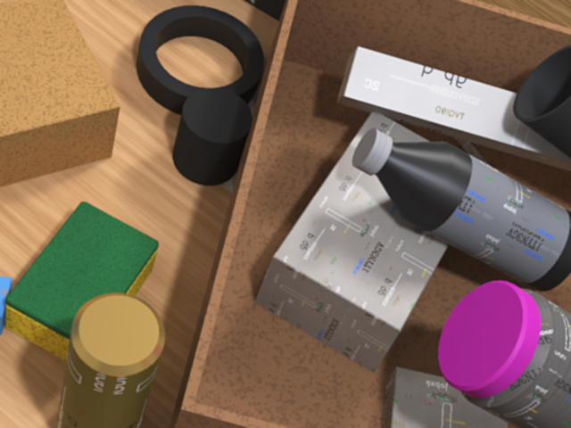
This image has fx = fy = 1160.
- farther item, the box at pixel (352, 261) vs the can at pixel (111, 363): the box
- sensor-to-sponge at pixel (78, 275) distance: 0.78 m
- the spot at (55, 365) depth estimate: 0.78 m
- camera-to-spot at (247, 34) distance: 0.96 m
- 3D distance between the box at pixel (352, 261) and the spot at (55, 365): 0.21 m
